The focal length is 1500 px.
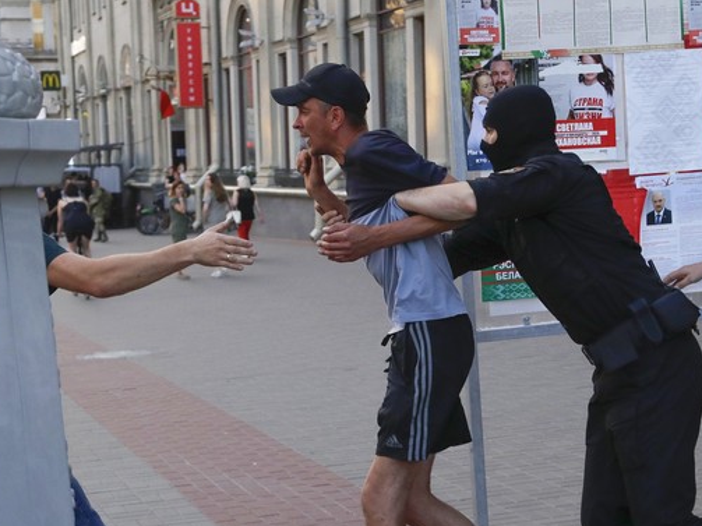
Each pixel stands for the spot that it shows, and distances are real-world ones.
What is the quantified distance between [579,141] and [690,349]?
1.27 m

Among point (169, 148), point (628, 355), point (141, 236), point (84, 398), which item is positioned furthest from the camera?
point (169, 148)

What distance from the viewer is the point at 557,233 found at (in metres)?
4.28

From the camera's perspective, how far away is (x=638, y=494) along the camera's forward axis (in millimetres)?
4205

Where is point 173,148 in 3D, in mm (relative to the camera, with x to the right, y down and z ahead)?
(-5567, -3594, 47644)

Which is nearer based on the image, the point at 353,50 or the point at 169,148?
the point at 353,50

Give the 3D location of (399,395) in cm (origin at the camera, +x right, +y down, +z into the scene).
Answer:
(14, 38, 433)

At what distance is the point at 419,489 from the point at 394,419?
1.28 ft

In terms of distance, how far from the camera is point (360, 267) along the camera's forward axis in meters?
24.4

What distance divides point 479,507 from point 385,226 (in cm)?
159

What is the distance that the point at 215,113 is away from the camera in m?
40.5

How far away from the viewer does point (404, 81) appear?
1094 inches

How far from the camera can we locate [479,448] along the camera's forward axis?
5.32m

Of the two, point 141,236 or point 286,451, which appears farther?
point 141,236

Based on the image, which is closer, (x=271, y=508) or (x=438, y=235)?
(x=438, y=235)

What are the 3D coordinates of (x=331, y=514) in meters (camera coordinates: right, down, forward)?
(-0.09, 1.17, 6.96)

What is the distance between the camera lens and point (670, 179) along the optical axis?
5411mm

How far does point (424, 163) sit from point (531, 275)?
454mm

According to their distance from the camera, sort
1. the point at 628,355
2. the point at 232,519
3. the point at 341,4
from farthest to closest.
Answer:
the point at 341,4 → the point at 232,519 → the point at 628,355

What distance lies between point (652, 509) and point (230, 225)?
144 centimetres

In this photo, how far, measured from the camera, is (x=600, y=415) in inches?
174

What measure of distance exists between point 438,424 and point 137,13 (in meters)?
47.2

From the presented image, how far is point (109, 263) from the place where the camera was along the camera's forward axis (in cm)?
340
